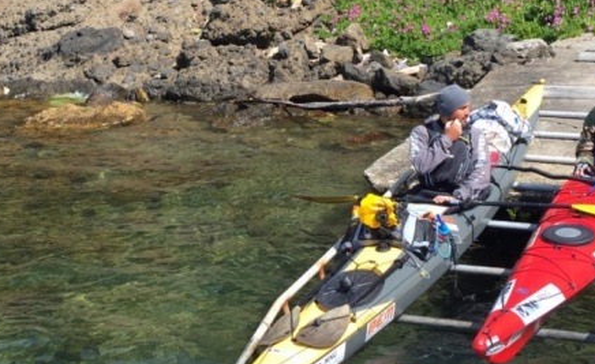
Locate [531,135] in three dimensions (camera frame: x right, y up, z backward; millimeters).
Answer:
(2137, 424, -9520)

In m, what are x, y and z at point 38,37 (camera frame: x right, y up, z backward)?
(-4.56, 2.55, -18.42)

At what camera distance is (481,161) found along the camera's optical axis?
826 cm

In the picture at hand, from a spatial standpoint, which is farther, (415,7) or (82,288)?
(415,7)

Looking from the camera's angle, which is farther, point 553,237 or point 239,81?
point 239,81

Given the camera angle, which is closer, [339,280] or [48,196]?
[339,280]

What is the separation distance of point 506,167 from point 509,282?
1.75m

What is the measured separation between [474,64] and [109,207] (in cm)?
549

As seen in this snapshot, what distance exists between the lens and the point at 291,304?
835 cm

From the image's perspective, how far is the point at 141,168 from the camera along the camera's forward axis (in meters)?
12.5

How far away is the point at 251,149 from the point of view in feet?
42.9

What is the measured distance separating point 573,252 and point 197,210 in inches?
185

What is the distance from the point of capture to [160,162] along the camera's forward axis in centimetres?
1268

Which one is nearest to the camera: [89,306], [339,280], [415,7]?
[339,280]

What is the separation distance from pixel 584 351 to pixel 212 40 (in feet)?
35.0

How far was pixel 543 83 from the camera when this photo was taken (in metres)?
10.5

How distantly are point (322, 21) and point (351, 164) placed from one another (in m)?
5.42

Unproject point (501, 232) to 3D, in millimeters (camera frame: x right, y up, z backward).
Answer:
(1853, -458, -9498)

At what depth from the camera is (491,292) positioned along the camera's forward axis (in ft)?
28.7

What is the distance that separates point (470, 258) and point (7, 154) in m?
6.56

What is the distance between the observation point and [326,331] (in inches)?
257

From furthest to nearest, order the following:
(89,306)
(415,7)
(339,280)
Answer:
1. (415,7)
2. (89,306)
3. (339,280)

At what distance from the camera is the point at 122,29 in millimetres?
17978
